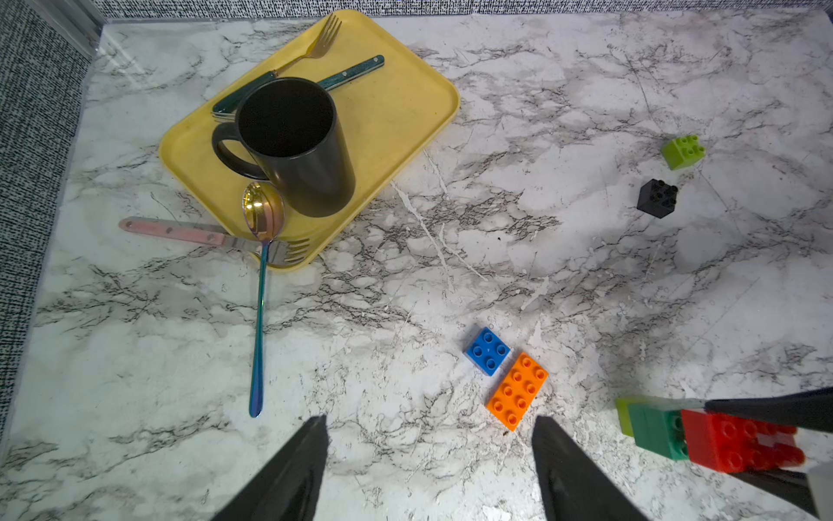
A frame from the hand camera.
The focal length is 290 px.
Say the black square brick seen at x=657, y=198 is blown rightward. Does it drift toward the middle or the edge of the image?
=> the edge
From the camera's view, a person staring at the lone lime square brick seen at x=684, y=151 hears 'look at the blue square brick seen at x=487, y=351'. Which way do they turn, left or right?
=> left
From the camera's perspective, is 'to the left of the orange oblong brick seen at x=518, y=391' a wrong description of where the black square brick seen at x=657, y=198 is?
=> yes
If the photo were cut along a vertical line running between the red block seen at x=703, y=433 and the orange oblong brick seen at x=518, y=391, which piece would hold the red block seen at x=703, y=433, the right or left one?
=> right
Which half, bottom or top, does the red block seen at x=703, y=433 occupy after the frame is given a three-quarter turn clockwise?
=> top
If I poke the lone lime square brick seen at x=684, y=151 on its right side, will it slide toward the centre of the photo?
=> yes
